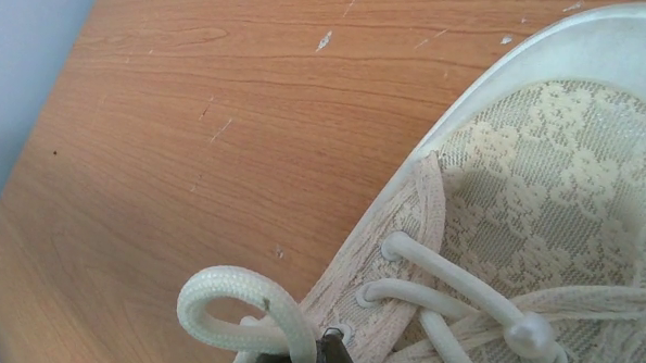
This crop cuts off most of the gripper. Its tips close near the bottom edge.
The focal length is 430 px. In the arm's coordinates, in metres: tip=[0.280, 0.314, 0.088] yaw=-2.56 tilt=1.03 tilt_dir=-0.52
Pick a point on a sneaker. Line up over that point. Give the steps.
Sneaker: at (483, 295)
Where the gripper would land: (303, 358)
Offset right in the image ≈ 0.034 m
Offset up in the image ≈ 0.015 m
Image right, in the arm's axes = (cos(yaw), sin(yaw)) = (cos(-2.56), sin(-2.56)) = (-0.836, -0.549)
Image up, in the arm's axes = (-sin(yaw), cos(yaw)) = (0.549, -0.836)
Move = offset right × image right + offset up × image up = 0.034 × (-0.836, -0.549) + 0.015 × (0.549, -0.836) = (-0.020, -0.031) m
New position = tip + move = (0.280, 0.314) + (-0.020, -0.031) = (0.260, 0.283) m
Distance to move = √((-0.020)² + (-0.031)²) = 0.037 m
Already lined up (within 0.02 m)? 0.037 ≥ 0.02, so no
